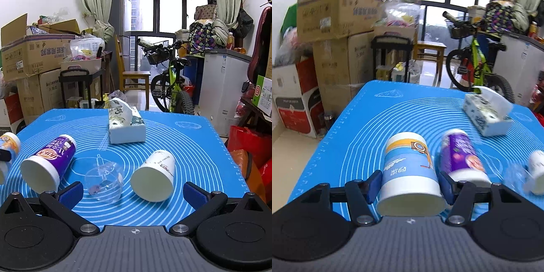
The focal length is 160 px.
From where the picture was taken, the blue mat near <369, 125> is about 35.0 cm away.
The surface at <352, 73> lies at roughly 68.3 cm from the camera.
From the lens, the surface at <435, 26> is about 233.0 cm away.
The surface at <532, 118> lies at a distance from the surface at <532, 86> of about 92.5 cm.
